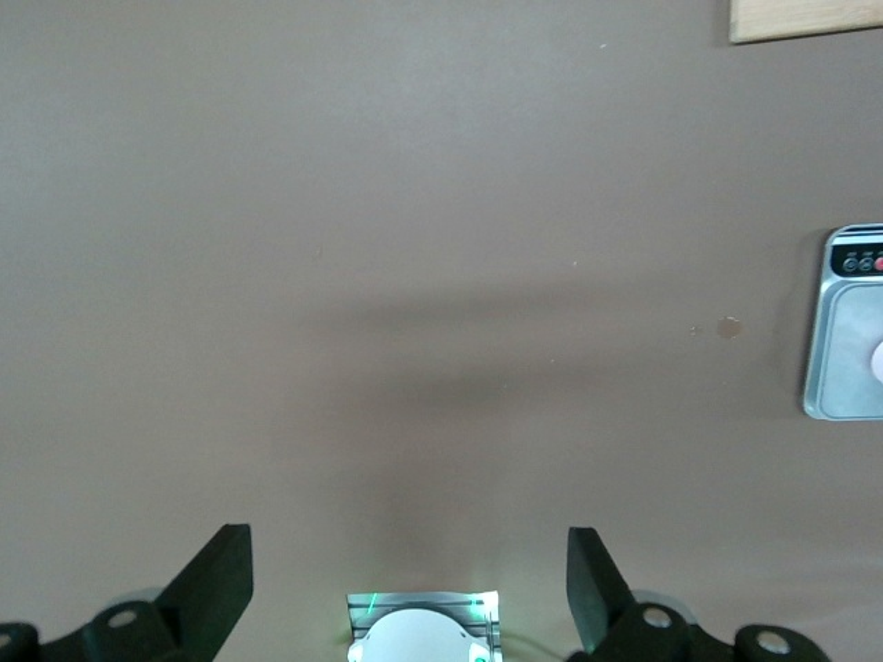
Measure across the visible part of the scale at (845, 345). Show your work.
Actual span ~ 19.7 cm
Edge pixels: (842, 228), (842, 419)
Span in the image = 419 - 228 = 191 px
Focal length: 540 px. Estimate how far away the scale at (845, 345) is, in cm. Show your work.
Distance from the camera = focal length * actual span / span in the image = 540 * 19.7 / 191 = 55.7 cm
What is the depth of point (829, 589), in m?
0.65
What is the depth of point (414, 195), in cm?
53.5
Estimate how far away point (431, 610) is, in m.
0.69
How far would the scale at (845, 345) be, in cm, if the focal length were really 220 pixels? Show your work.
Distance from the camera = focal length * actual span / span in the image = 220 * 19.7 / 191 = 22.7 cm
